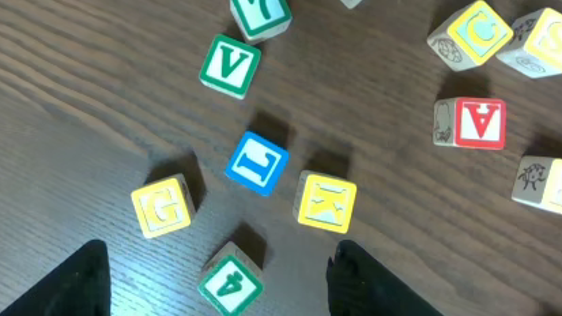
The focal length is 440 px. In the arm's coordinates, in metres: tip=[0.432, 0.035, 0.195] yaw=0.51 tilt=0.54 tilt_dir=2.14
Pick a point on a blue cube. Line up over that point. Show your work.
Blue cube: at (259, 161)
Where the gripper would land: (222, 184)
Error right in the image: about 0.022 m
Error up in the image: about 0.016 m
Image right, in the arm's axes = (cos(yaw), sin(yaw)) = (cos(0.51), sin(0.51)) = (0.873, 0.488)
Image up, in the arm's axes = (-sin(yaw), cos(yaw)) = (-0.488, 0.873)
Move = error right * image right + error up * image up = 0.022 * (0.873, 0.488) + 0.016 * (-0.488, 0.873) = (0.011, 0.025) m
New position = tip + move = (0.432, 0.035) + (0.011, 0.025) = (0.443, 0.060) m
Length of the move = sqrt(0.011^2 + 0.025^2) = 0.027 m
Lined up before the move (within 0.02 m)? 0.027 >= 0.02, so no
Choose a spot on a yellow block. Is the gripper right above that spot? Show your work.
Yellow block: at (162, 209)
Where the gripper would land: (222, 184)
Error right in the image: about -0.036 m
Error up in the image: about -0.013 m
Image right, in the arm's axes = (cos(yaw), sin(yaw)) = (cos(0.51), sin(0.51)) = (0.873, 0.488)
Image up, in the arm's axes = (-sin(yaw), cos(yaw)) = (-0.488, 0.873)
Move = error right * image right + error up * image up = -0.036 * (0.873, 0.488) + (-0.013) * (-0.488, 0.873) = (-0.025, -0.029) m
New position = tip + move = (0.432, 0.035) + (-0.025, -0.029) = (0.407, 0.006) m
Length of the move = sqrt((-0.025)^2 + (-0.029)^2) = 0.038 m
Lined up (within 0.02 m)? 0.038 >= 0.02, so no
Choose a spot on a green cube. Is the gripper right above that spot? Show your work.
Green cube: at (232, 61)
Where the gripper would land: (222, 184)
Error right in the image: about 0.005 m
Error up in the image: about 0.076 m
Image right, in the arm's axes = (cos(yaw), sin(yaw)) = (cos(0.51), sin(0.51)) = (0.873, 0.488)
Image up, in the arm's axes = (-sin(yaw), cos(yaw)) = (-0.488, 0.873)
Move = error right * image right + error up * image up = 0.005 * (0.873, 0.488) + 0.076 * (-0.488, 0.873) = (-0.033, 0.069) m
New position = tip + move = (0.432, 0.035) + (-0.033, 0.069) = (0.399, 0.104) m
Length of the move = sqrt((-0.033)^2 + 0.069^2) = 0.076 m
Lined up (within 0.02 m)? 0.076 >= 0.02, so no
